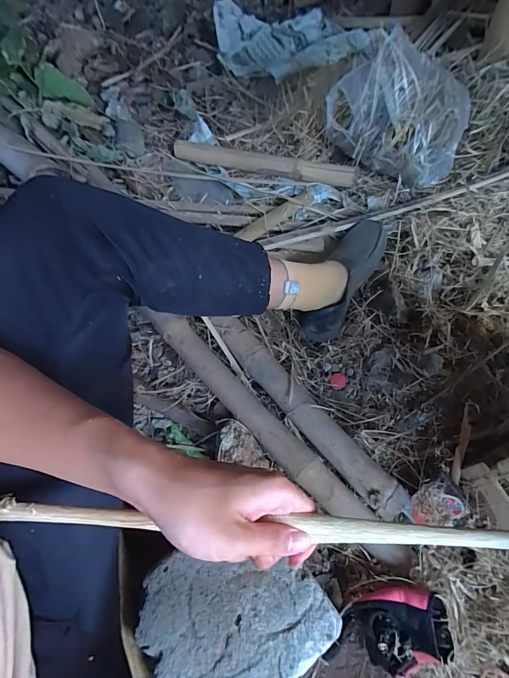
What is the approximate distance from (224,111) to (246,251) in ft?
2.429

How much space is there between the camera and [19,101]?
87.1 cm

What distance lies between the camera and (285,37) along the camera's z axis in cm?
112.8

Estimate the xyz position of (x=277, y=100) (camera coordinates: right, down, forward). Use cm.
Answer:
(7.6, -65.3, 100.7)

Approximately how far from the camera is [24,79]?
91.3 centimetres

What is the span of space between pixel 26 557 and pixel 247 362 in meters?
0.372

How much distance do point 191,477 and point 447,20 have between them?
4.904 ft

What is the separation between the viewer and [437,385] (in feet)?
1.976

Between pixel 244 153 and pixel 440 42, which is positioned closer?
pixel 244 153

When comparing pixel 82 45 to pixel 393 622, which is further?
pixel 82 45

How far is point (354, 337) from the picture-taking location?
2.156ft

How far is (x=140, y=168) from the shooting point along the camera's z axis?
0.874 metres

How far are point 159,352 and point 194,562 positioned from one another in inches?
14.48

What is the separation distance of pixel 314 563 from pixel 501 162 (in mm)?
930

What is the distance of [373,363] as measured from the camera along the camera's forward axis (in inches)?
24.87

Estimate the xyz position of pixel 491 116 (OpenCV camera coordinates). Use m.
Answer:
(0.576, -0.532, 0.810)

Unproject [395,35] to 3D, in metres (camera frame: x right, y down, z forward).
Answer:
(0.273, -0.568, 0.665)

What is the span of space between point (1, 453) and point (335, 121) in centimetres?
85.3

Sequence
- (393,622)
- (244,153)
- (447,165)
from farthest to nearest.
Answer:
(244,153), (447,165), (393,622)

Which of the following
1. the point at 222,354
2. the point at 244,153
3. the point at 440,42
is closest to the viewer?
the point at 222,354

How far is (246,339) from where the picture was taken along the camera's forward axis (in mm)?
626

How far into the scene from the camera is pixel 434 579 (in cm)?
41.7

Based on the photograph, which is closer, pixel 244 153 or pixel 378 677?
pixel 378 677
